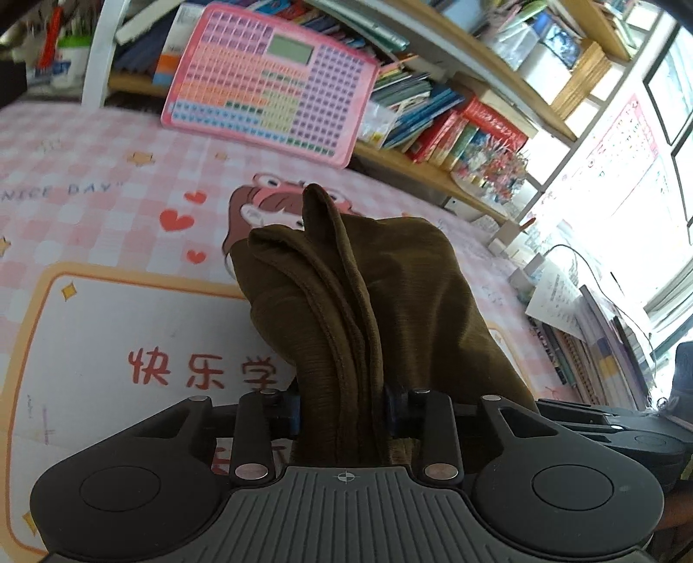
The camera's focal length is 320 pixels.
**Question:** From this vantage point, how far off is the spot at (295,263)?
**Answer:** 0.141 meters

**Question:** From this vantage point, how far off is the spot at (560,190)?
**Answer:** 0.630 meters

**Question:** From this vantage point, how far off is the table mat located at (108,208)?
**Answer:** 0.231 meters

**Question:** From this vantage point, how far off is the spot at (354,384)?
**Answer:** 0.121 meters

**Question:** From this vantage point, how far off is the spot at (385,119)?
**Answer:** 0.529 meters

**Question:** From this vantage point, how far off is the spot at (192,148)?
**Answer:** 0.357 meters

